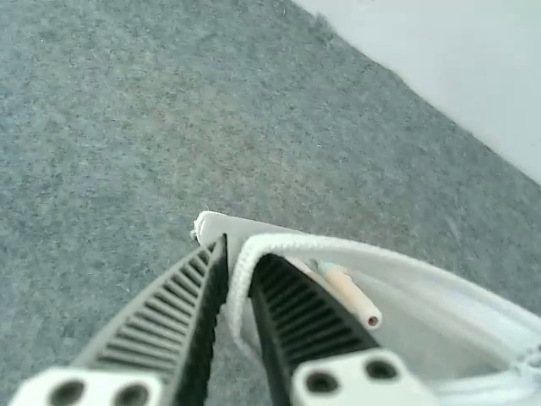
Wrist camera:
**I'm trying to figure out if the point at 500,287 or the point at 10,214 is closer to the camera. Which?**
the point at 10,214

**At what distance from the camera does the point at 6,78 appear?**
roughly 34.6 centimetres

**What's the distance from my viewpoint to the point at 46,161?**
roughly 31.9 centimetres

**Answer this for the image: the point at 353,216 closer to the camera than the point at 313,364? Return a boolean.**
false

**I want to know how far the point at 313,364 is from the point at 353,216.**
roughly 30.9 centimetres

